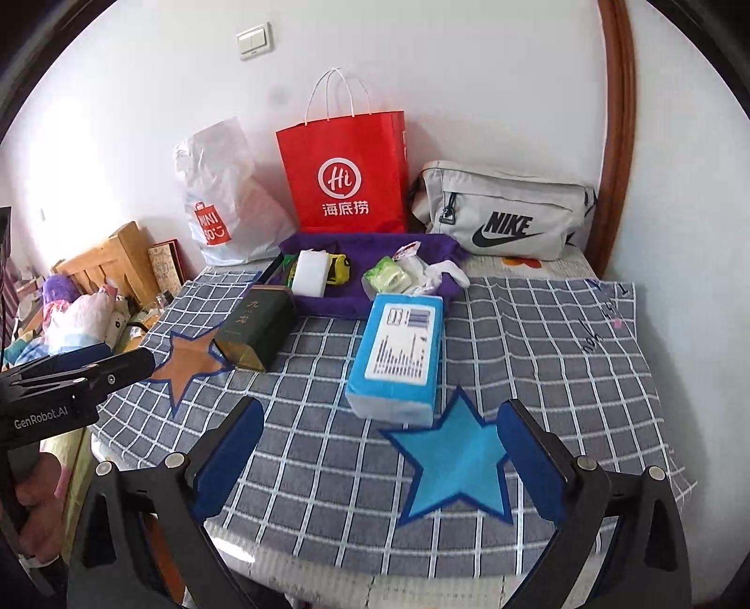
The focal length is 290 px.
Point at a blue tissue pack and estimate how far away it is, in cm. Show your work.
Position in the image: (398, 352)
Opposite edges: (356, 353), (439, 362)
Size in pixels = sqrt((439 - 356)^2 + (362 - 353)^2) = 83 px
True size ≈ 9.1 cm
Depth = focal length * true size / size in pixels = 290 * 9.1 / 83 = 31.8 cm
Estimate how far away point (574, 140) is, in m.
0.451
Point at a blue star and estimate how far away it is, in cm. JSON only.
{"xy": [457, 469], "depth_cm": 25.9}
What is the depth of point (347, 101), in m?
0.488
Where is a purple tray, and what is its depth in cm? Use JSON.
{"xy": [327, 305], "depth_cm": 42.6}
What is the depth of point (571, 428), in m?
0.268
